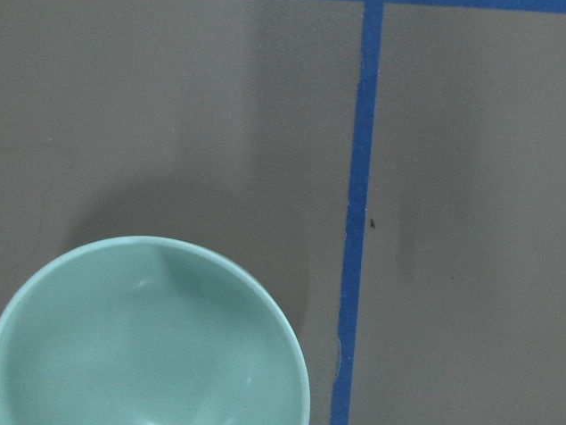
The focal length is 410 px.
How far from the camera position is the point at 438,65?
0.693ft

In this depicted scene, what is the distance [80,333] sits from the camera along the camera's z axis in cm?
20.6

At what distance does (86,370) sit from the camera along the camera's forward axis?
0.689 ft

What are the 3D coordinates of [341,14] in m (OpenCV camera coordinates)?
(0.030, -0.102, 0.211)

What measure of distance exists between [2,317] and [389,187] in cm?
18.6

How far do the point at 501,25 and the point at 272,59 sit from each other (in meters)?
0.118

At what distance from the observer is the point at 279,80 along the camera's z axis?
0.214 m

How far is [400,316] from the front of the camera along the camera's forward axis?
22.1 centimetres

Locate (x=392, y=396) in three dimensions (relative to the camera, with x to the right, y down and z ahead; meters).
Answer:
(0.060, 0.100, 0.224)

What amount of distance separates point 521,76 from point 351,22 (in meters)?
0.092

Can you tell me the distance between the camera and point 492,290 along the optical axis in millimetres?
219

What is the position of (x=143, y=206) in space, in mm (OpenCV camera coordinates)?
(-75, -3, 221)

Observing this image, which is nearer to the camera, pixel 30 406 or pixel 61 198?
pixel 30 406

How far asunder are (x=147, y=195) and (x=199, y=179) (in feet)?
0.096

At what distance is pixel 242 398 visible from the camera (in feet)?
0.704

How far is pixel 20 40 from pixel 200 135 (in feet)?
0.355

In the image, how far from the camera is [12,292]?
22.6 centimetres

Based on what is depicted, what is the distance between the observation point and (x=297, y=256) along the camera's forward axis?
0.722 ft

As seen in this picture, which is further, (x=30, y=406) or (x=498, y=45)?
(x=498, y=45)

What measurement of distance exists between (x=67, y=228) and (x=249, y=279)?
0.385 feet
